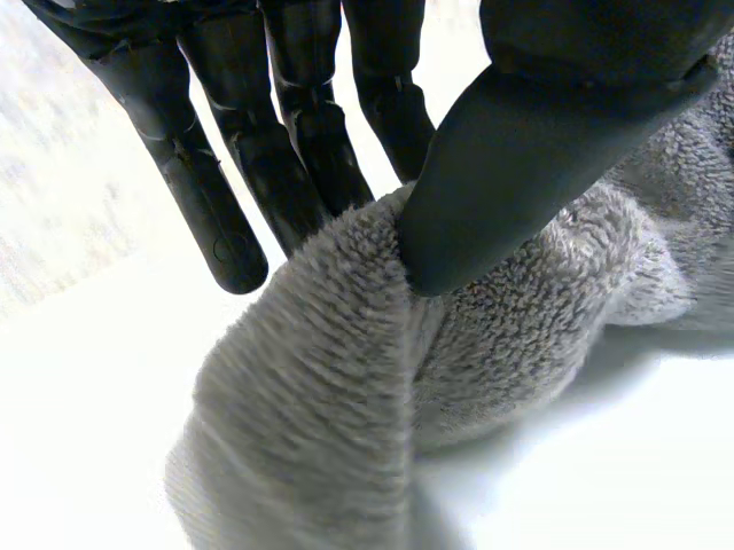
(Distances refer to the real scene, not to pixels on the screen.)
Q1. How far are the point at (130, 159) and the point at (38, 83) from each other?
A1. Around 12.9 cm

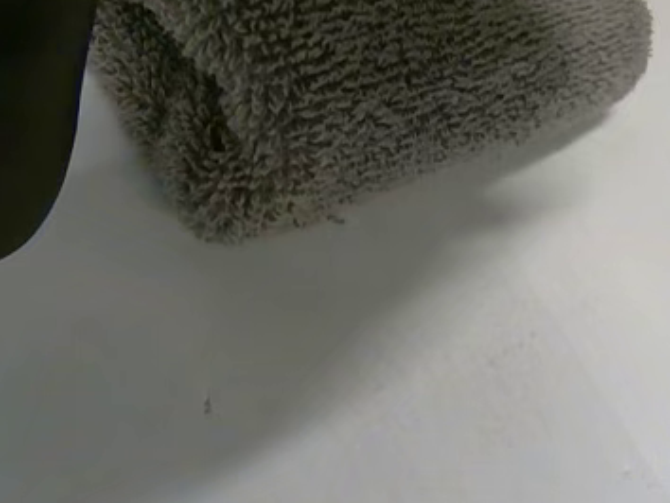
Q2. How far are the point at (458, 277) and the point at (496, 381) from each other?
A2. Around 2.7 cm

